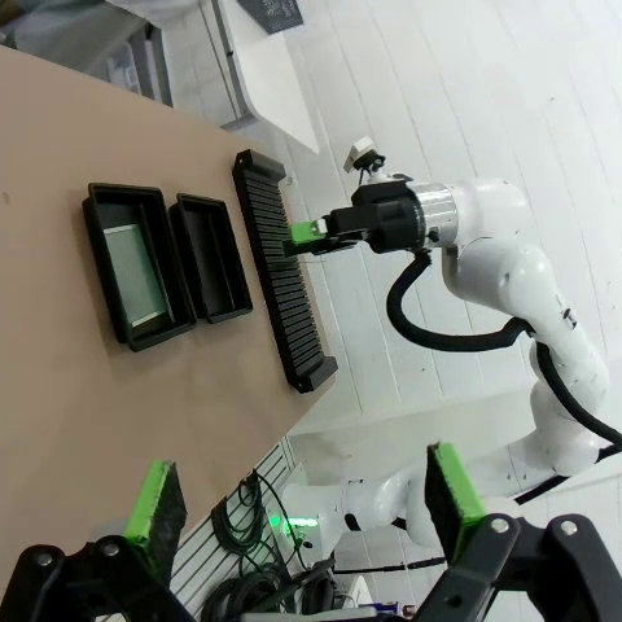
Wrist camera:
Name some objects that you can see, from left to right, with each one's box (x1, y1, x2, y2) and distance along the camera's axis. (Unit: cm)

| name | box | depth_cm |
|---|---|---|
| black plastic tray | [83, 183, 196, 351] | 50.5 |
| white table | [163, 0, 319, 153] | 118.2 |
| black plastic tray | [170, 194, 253, 323] | 71.2 |
| black slotted rack | [233, 150, 338, 393] | 91.3 |

